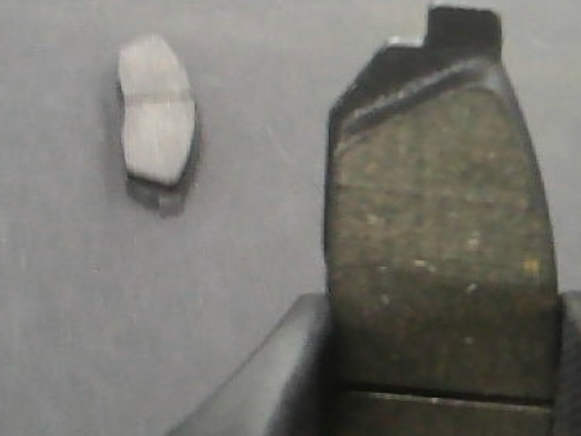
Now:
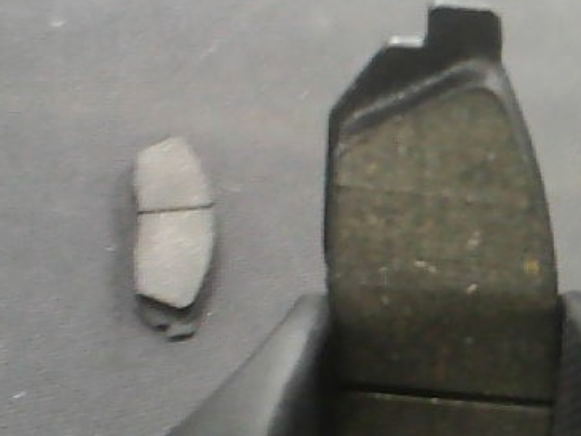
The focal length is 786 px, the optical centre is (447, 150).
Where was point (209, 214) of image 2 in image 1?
[191, 104]
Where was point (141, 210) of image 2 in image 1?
[126, 100]
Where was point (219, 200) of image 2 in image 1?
[199, 91]
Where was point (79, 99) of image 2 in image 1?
[62, 6]
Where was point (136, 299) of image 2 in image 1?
[126, 177]
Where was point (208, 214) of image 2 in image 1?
[189, 104]
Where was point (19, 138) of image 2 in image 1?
[8, 41]
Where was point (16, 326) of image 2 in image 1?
[15, 202]
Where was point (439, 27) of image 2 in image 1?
on the gripper
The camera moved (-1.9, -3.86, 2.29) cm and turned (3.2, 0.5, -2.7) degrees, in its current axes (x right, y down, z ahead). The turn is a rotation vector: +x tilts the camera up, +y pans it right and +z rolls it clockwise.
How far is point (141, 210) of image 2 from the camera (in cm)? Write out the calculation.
In image 1: (126, 100)
Lens distortion: small
Corrected for the turn = (126, 100) rotated by (-3.2, -0.5, 2.7) degrees = (120, 129)
Parallax in y = 129 - 210 = -81 px
Pixels from centre = 129 - 150 = -21 px
Depth = (focal length × move down - pixels from centre × move ahead) / parallax = (786 × (-3.86) - (-21) × 2.29) / (-81) = (-3033.96 - (-48.09)) / (-81) = -2985.87 / (-81) = 36.9 cm
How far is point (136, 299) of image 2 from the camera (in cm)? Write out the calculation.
In image 1: (126, 177)
Lens distortion: small
Corrected for the turn = (126, 177) rotated by (-3.2, -0.5, 2.7) degrees = (115, 206)
Parallax in y = 206 - 299 = -93 px
Pixels from centre = 206 - 150 = 56 px
Depth = (focal length × move down - pixels from centre × move ahead) / parallax = (786 × (-3.86) - 56 × 2.29) / (-93) = (-3033.96 - 128.24) / (-93) = -3162.2 / (-93) = 34.0 cm
